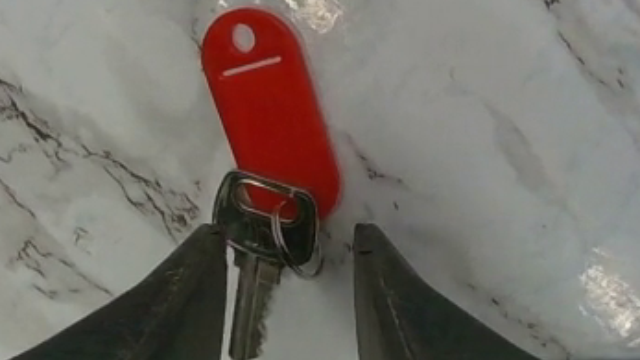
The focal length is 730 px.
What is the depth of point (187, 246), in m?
0.129
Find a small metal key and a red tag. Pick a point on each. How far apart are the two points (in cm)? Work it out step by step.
Small metal key: at (268, 242), depth ≈ 16.2 cm
Red tag: at (251, 54), depth ≈ 15.2 cm
Offset in the image plane ≈ 4.1 cm
Depth offset = 16.2 − 15.2 = 1.0 cm
Total distance = √(offset in the image plane² + depth offset²) = √(4.1² + 1.0²) = 4.2 cm
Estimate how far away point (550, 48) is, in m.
0.136
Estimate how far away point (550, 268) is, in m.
0.150
